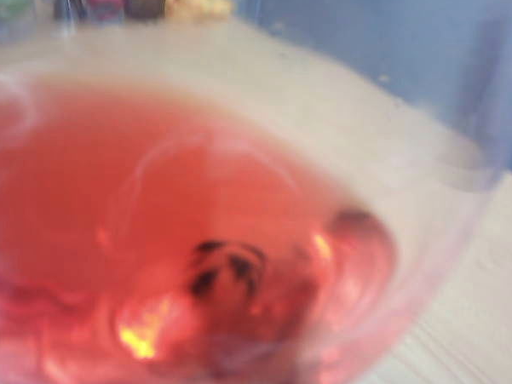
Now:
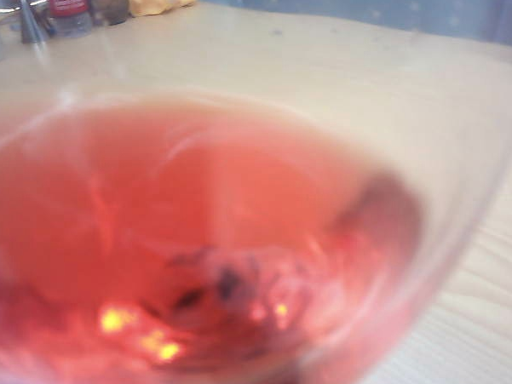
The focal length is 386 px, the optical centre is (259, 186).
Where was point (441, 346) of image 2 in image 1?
out of view
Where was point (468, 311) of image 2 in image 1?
out of view
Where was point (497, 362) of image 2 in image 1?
out of view
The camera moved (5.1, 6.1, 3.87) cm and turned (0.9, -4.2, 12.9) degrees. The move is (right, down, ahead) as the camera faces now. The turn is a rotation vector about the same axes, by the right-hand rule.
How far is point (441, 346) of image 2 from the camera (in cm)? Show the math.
In image 1: out of view, so can't triangulate
Depth by eye ≈ 17.4 cm
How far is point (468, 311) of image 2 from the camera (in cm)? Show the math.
In image 1: out of view, so can't triangulate
Depth by eye ≈ 18.8 cm
